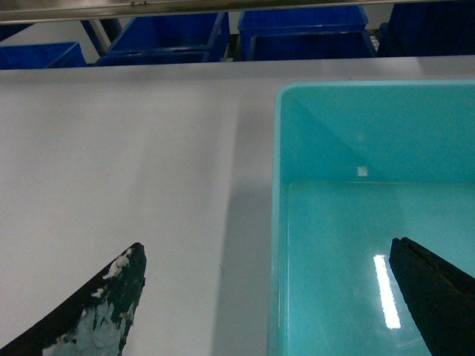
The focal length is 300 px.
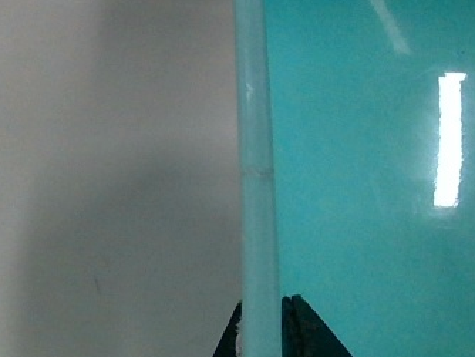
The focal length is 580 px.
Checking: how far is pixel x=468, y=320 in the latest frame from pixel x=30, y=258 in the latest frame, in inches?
7.1
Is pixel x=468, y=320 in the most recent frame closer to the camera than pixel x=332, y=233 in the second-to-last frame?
Yep
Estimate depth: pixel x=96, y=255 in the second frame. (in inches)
10.0
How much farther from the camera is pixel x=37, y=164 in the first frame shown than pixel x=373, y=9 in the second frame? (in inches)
4.8
